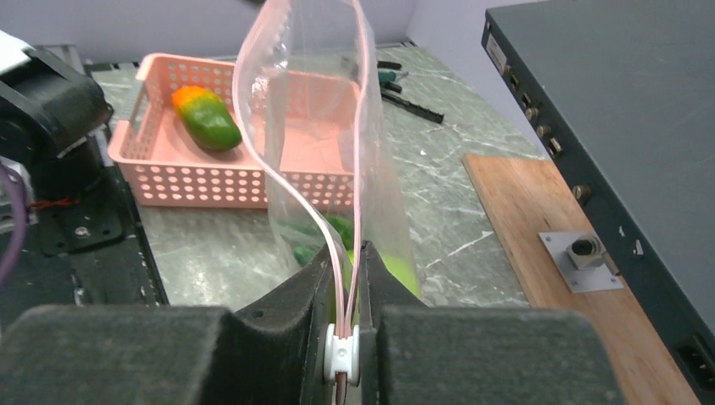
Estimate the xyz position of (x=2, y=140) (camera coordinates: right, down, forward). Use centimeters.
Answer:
(-32.1, -5.3, 32.1)

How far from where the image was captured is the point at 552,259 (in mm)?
531

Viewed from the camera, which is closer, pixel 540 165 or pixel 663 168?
pixel 663 168

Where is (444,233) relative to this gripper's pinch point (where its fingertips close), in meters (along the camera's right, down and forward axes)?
(0.122, 0.028, 0.379)

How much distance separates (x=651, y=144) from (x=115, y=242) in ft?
1.677

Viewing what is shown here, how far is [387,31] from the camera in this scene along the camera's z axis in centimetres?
91.5

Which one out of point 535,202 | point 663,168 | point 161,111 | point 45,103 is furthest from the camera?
point 535,202

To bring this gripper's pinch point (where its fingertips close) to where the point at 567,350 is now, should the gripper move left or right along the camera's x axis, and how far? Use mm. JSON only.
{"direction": "right", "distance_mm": 23}

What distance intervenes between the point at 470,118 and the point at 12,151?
27.34 inches

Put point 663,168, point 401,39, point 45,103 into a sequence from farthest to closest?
point 401,39, point 45,103, point 663,168

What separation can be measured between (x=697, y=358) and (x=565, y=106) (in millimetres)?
199

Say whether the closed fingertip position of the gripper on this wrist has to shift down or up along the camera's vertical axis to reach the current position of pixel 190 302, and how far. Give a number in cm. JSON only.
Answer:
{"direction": "down", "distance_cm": 8.6}

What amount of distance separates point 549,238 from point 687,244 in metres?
0.335

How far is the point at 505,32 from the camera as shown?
37.7 centimetres

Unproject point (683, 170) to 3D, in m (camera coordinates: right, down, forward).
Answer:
(0.231, -0.022, 0.262)

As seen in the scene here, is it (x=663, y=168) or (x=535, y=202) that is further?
(x=535, y=202)

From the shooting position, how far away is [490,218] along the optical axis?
568 millimetres

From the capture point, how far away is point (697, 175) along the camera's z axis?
0.847 feet

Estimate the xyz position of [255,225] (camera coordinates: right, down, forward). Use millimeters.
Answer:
(-136, 31, 456)

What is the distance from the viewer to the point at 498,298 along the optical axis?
1.568 feet

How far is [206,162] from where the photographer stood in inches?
19.56

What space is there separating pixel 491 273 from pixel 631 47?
303mm

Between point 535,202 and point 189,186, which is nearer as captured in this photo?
point 189,186

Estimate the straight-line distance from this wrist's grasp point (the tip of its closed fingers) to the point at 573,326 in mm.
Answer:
119

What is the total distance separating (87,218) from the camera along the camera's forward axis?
39.5 centimetres

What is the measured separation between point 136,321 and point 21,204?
0.467 meters

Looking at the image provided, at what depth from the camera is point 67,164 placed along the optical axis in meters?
0.374
